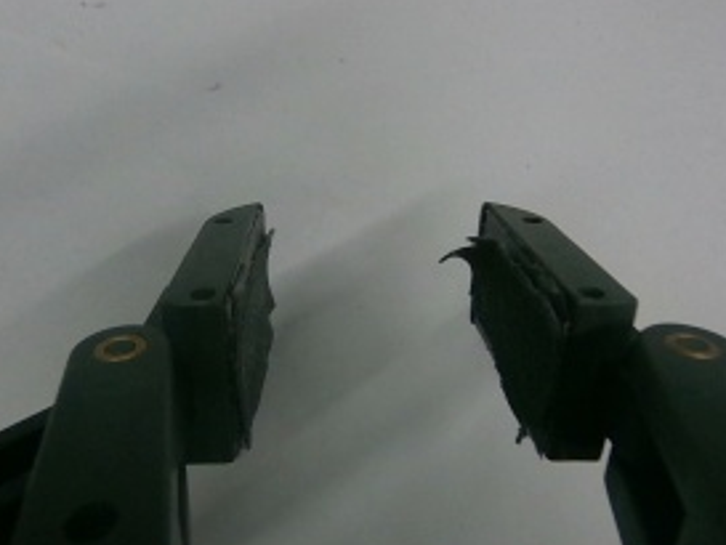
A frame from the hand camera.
the spot at x=251, y=123 distance to camera - 125 mm
the spot at x=586, y=219 depth - 139 mm
farther object (the spot at x=368, y=86 | the spot at x=41, y=243) - the spot at x=368, y=86
estimated 3D distance, the spot at x=368, y=86 to the spot at x=586, y=219 - 60 mm
the spot at x=591, y=503 camera range - 124 mm
